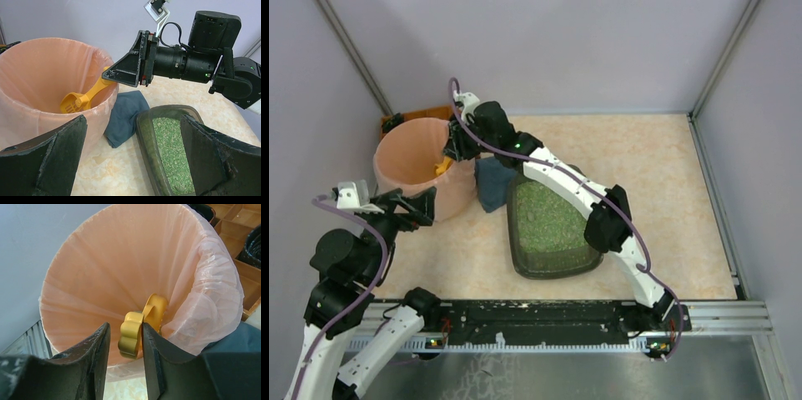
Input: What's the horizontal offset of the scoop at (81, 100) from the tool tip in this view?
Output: left: 0.119 meters
